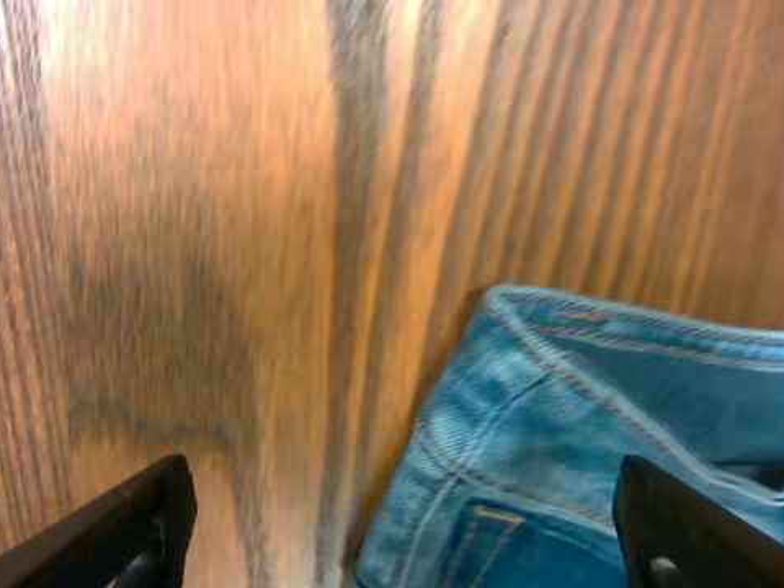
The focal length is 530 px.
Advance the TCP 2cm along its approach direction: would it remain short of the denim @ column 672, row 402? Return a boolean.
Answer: true
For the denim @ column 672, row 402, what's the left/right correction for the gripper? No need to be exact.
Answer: 7cm to the right
